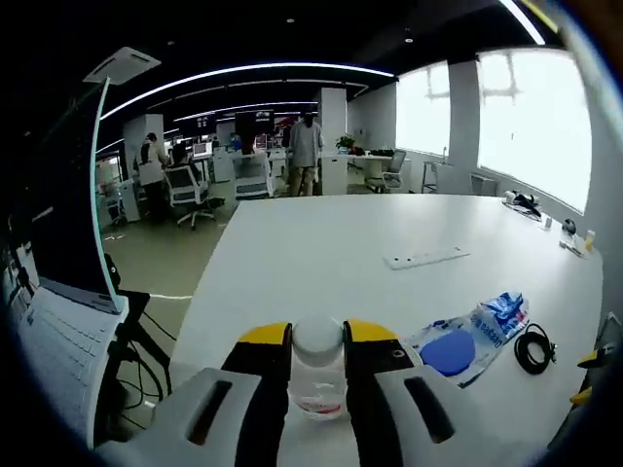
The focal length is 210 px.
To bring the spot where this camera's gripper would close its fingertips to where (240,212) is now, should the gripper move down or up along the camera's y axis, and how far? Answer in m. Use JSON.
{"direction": "up", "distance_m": 0.126}

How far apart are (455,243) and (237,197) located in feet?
7.406

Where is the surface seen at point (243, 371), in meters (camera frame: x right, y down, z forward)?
(-0.028, 0.053, 0.061)

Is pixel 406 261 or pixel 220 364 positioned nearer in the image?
pixel 220 364

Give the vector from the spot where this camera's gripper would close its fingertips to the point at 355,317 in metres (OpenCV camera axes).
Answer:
(0.068, 0.100, 0.205)

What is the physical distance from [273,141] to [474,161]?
3089 millimetres

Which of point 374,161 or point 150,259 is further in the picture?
point 374,161

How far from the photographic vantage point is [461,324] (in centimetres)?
26.9

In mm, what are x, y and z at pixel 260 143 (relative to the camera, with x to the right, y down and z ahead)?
(-875, -1334, 2846)

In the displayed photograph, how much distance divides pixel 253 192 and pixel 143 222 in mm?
2448

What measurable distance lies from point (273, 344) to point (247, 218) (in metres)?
0.699

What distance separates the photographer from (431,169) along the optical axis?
9.902 ft

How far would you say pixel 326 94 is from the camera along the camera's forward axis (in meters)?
4.797

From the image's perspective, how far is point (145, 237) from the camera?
7.309 ft

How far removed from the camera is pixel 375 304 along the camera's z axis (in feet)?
1.166

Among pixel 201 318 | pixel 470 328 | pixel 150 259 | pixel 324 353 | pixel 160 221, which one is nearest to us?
pixel 324 353

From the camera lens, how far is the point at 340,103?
4.971 m

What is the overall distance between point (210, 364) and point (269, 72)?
16.959 ft

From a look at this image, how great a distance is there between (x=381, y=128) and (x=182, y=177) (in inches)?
185.52

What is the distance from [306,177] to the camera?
2819mm

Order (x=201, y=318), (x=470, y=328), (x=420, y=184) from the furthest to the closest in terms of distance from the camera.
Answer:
(x=420, y=184) > (x=201, y=318) > (x=470, y=328)

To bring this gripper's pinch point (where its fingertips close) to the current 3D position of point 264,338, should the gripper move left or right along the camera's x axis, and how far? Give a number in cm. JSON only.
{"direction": "left", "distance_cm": 2.3}

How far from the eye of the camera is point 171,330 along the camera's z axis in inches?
40.60

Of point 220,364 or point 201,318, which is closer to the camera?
point 220,364

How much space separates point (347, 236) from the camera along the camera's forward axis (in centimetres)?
60.0

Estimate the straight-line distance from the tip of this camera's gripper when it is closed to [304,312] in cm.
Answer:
23.8

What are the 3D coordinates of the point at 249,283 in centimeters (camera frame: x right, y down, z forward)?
(-14.5, 11.2, 41.0)
